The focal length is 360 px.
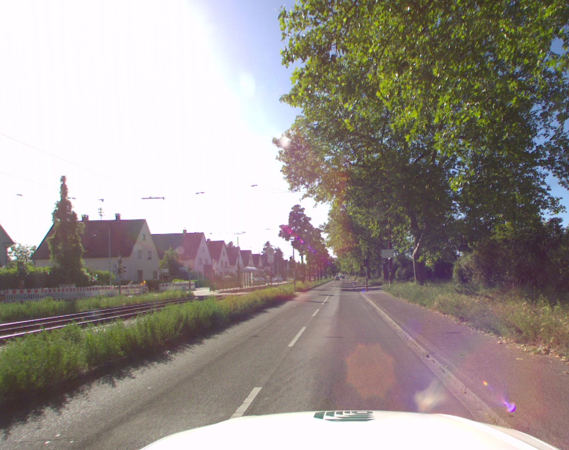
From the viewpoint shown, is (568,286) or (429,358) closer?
(429,358)

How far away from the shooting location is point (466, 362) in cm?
524

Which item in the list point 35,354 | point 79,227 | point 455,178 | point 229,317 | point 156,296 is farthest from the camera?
point 79,227

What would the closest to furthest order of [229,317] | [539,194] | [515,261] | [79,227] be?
1. [229,317]
2. [539,194]
3. [515,261]
4. [79,227]

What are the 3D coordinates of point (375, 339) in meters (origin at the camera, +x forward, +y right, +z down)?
(7.96, 2.13, 2.64)

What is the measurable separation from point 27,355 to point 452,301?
9.94 meters

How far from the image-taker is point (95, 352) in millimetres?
6668

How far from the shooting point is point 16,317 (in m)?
16.3

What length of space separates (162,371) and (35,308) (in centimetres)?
1416

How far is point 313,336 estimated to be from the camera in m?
9.01

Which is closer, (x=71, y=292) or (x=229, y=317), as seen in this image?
(x=229, y=317)

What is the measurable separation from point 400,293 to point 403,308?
611 cm

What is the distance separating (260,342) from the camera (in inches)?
333

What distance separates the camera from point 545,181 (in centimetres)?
1417

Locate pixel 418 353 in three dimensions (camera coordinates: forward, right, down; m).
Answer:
(6.40, 2.58, 2.42)

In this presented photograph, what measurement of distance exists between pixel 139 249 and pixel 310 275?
86.4 ft

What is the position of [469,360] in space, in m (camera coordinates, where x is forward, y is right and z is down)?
(5.27, 3.01, 2.15)

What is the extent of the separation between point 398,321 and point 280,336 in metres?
3.78

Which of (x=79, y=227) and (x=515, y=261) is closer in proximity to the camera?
(x=515, y=261)

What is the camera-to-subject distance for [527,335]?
20.2ft

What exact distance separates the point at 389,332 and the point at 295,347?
282 cm

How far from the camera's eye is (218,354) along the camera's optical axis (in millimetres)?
7145

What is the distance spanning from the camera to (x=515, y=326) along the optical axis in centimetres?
642
